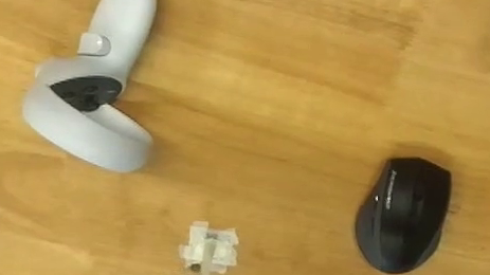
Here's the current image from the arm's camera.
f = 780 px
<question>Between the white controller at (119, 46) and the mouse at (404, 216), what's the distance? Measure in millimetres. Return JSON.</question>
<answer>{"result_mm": 254}</answer>
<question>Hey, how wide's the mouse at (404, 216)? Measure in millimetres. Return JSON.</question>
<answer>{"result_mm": 68}</answer>
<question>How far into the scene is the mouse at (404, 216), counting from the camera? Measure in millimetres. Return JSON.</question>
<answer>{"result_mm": 613}</answer>
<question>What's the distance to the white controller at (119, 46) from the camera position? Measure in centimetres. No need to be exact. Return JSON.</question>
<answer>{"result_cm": 54}</answer>
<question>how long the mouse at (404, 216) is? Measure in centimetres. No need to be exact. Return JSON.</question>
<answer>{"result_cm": 10}</answer>
